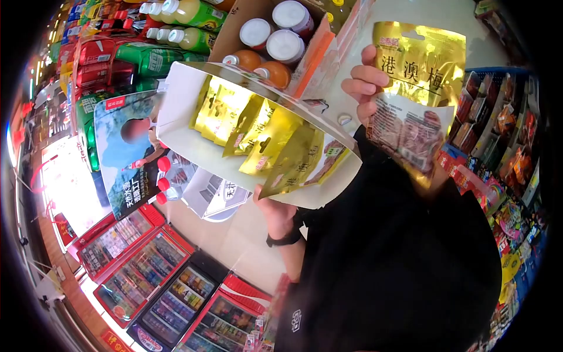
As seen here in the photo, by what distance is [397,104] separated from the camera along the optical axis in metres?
0.137

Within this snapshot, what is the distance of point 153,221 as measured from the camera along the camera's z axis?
2549 millimetres

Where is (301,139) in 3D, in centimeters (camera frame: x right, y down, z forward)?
(2.3, -3.4, 18.3)

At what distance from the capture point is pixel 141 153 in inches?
11.61

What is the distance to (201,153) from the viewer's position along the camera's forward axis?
0.239 m

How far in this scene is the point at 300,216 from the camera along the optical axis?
1.120ft

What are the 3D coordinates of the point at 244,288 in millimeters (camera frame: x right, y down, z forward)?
(-571, 1872, 2406)

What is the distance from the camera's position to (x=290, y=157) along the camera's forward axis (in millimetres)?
196

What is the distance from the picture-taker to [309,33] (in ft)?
1.133

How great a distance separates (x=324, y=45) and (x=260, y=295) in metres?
3.116

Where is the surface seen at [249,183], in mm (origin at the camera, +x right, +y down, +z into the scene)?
(-43, 15, 250)

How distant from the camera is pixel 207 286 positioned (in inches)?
88.29

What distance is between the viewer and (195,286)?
220.8cm
